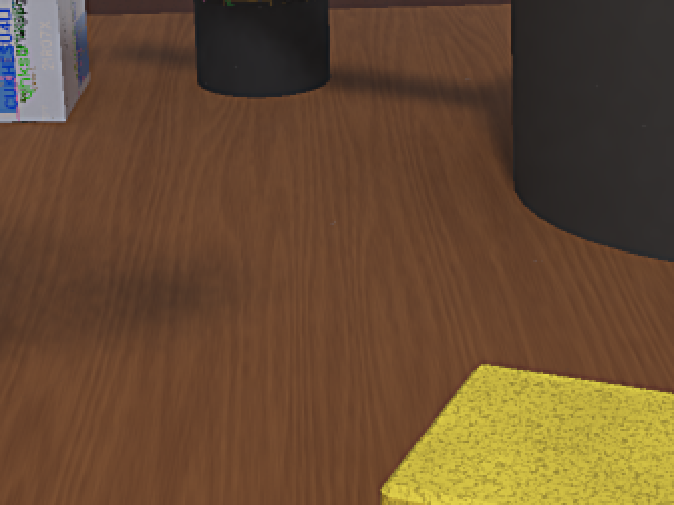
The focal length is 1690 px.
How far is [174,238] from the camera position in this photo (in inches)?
22.42

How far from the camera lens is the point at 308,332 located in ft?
1.623

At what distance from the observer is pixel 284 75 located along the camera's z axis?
727 mm

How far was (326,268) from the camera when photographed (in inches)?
21.31

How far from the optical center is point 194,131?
68.3 centimetres

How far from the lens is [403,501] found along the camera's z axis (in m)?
0.359

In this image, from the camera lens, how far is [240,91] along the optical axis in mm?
730

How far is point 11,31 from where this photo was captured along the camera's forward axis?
68.5cm

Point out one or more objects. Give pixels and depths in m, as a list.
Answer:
- box (39,43): 0.687 m
